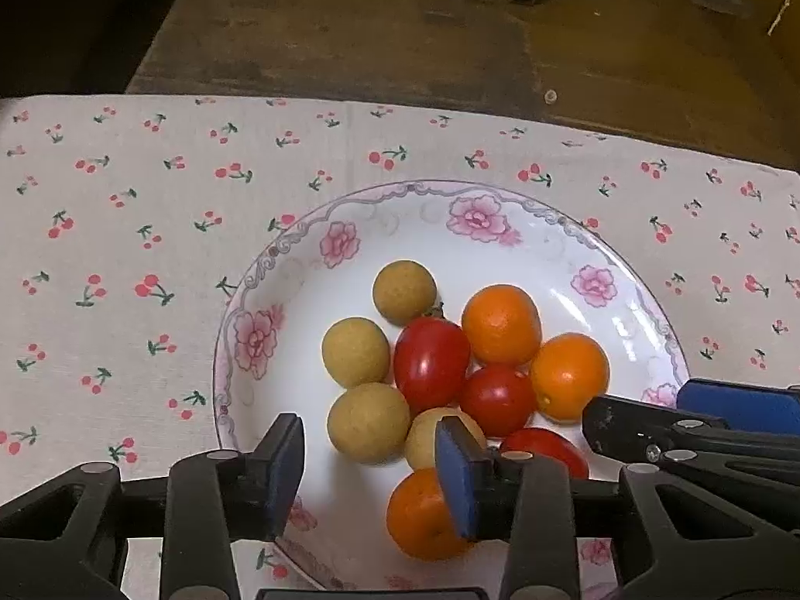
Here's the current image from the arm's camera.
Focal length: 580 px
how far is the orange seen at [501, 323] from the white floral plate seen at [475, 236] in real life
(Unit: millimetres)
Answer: roughly 57mm
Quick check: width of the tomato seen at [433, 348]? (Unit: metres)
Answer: roughly 0.029m
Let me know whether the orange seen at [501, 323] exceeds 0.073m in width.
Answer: no
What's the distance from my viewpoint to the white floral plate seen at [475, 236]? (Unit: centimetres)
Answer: roughly 26.5cm
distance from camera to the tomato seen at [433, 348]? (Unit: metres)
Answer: roughly 0.218m
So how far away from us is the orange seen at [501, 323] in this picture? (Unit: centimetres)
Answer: roughly 22.3cm
